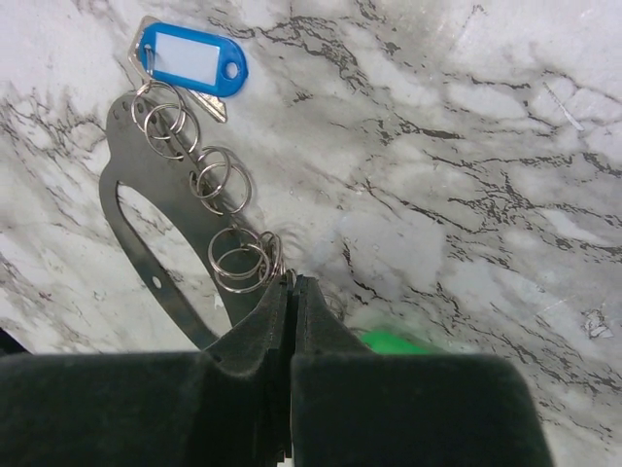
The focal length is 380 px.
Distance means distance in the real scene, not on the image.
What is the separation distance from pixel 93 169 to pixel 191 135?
0.233 feet

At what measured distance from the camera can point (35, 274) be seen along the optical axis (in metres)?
0.258

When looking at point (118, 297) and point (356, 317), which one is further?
point (118, 297)

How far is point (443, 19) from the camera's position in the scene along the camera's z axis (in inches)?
4.57

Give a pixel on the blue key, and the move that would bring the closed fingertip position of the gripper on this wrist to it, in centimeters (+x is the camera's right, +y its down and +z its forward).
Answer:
(190, 60), offset (-4.4, -9.0, 0.3)

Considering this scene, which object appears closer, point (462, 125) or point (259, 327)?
point (259, 327)

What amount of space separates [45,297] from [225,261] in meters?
0.169

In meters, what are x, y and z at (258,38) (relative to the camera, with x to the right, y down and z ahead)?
(-0.021, -0.073, 0.141)

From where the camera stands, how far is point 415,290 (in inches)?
5.95

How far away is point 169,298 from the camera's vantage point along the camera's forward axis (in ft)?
0.688

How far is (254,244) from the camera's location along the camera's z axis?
173mm

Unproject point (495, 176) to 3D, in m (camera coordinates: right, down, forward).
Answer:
(0.060, -0.020, 0.126)

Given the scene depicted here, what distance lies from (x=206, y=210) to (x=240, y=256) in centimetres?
2.6

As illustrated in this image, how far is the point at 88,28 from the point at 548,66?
18.5cm

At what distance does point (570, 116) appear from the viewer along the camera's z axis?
11.2cm

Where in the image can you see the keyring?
(222,184)

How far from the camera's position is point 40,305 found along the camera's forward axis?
0.270m

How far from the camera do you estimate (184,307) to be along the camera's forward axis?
20.8 cm

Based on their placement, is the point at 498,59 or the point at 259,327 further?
the point at 498,59
